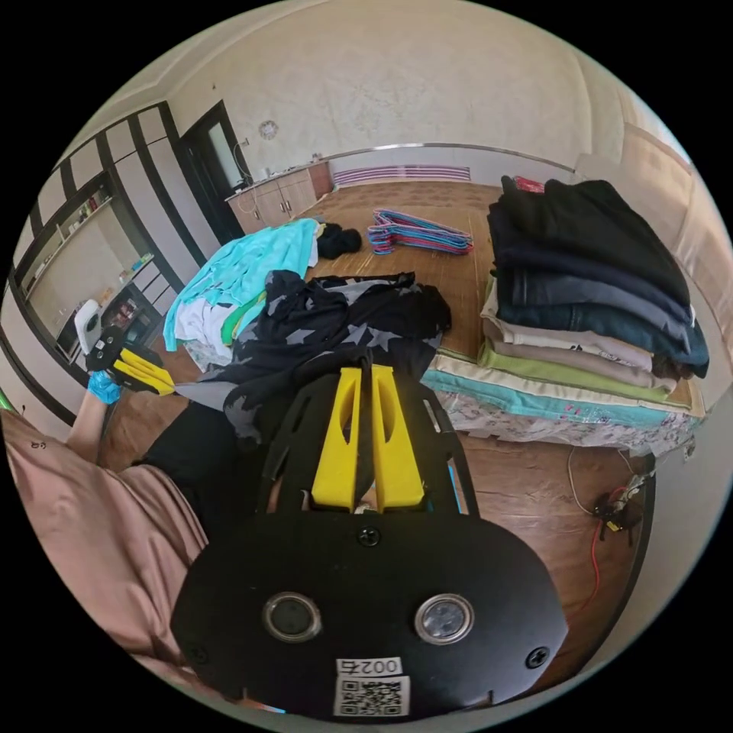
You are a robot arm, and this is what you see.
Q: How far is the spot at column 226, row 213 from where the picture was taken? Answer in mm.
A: 2421
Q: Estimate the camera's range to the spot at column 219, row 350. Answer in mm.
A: 654
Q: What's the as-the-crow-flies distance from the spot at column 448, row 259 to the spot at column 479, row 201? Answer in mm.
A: 1045
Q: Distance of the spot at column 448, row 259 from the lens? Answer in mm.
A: 703
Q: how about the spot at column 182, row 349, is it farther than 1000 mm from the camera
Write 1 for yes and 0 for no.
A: 1
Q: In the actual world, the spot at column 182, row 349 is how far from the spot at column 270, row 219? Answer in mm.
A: 1820
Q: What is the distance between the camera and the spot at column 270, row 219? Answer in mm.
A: 2045
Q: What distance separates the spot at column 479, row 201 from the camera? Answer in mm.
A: 1143
